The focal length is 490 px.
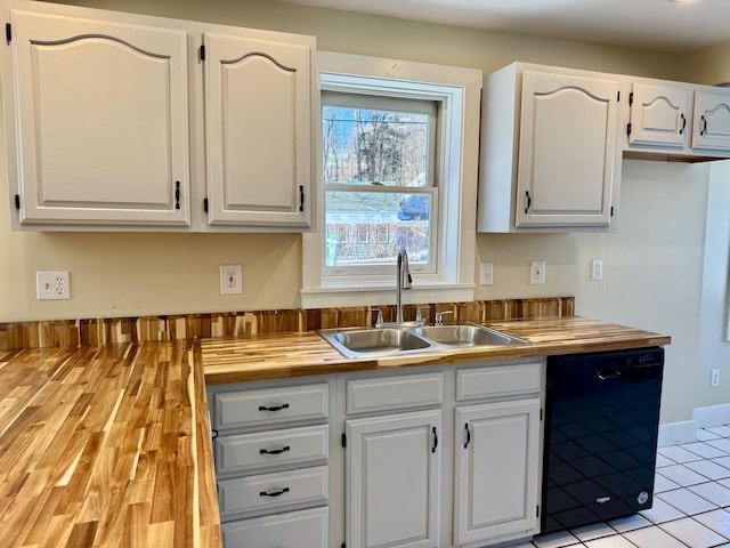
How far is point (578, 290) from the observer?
283cm

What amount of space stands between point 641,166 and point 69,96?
2.86 m

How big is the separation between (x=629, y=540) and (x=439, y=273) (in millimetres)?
1490

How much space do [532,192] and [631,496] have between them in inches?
58.5

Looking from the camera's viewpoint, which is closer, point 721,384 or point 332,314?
point 332,314

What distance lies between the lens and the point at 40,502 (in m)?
0.82

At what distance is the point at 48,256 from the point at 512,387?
1959 millimetres

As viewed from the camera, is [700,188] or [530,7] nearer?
[530,7]

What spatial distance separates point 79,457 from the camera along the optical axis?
98cm

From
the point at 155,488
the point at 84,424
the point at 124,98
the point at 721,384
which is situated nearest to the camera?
the point at 155,488

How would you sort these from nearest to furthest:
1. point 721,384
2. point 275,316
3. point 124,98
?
point 124,98
point 275,316
point 721,384

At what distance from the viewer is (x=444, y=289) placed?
2518 mm

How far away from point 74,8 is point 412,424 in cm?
189

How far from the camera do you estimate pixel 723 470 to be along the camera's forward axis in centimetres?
281

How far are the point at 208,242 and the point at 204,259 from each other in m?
0.08

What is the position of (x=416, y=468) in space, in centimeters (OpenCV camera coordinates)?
(20, 77, 194)

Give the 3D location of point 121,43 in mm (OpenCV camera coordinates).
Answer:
(-839, -791, 1697)

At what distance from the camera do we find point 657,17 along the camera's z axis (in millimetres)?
2359

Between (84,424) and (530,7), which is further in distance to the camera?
(530,7)

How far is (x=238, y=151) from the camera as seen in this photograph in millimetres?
1864

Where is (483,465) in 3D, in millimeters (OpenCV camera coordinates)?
(491, 794, 2049)

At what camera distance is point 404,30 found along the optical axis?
236cm

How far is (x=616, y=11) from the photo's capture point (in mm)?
2301
